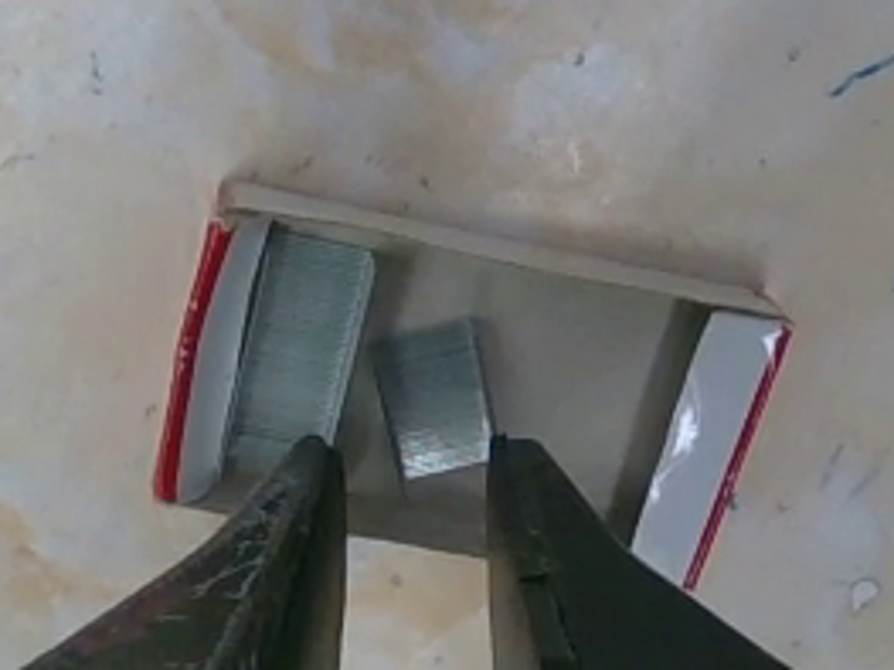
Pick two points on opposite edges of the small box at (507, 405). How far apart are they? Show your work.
Physical size ~ 6.8 cm
Edges: (178, 336), (744, 456)
Size in pixels = sqrt((744 - 178)**2 + (456 - 336)**2) = 579 px
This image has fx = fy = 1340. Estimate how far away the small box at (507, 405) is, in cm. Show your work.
Distance = focal length * physical size / size in pixels = 1340 * 6.8 / 579 = 15.7 cm
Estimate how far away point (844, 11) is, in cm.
15.2
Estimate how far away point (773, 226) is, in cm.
16.1
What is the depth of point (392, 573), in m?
0.173
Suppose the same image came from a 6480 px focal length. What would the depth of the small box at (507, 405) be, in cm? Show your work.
Distance = focal length * physical size / size in pixels = 6480 * 6.8 / 579 = 76.1 cm
